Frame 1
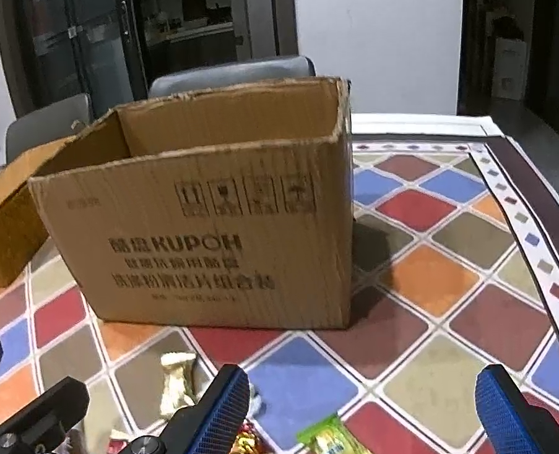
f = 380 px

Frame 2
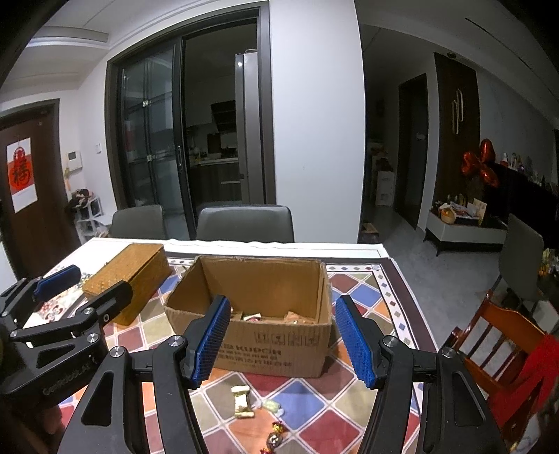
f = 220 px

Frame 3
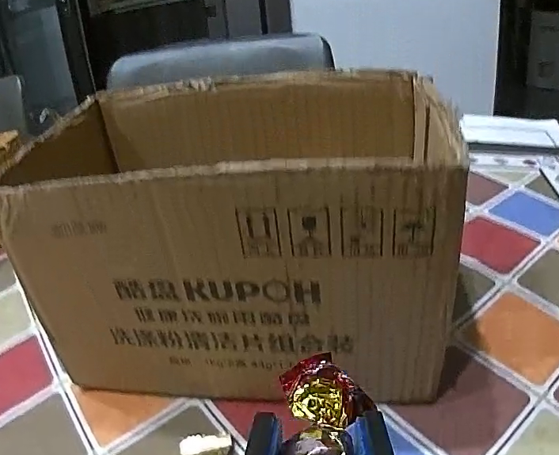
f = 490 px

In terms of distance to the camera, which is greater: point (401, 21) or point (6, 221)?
point (401, 21)

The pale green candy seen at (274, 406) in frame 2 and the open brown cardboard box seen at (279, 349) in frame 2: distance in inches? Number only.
4.1

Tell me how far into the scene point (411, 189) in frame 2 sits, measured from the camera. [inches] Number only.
103.6

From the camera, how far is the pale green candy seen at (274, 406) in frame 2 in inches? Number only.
10.1

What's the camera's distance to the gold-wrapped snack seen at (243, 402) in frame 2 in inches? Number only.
10.3

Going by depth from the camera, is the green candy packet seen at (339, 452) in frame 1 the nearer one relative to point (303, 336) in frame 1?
yes

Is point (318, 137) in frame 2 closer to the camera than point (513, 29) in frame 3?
yes

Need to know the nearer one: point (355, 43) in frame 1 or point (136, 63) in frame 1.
point (355, 43) in frame 1

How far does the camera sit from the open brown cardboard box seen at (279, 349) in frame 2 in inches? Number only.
10.4

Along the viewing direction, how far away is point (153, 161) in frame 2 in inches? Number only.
60.0

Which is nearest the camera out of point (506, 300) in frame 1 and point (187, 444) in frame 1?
point (187, 444) in frame 1

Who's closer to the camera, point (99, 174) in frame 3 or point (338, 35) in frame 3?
point (99, 174) in frame 3

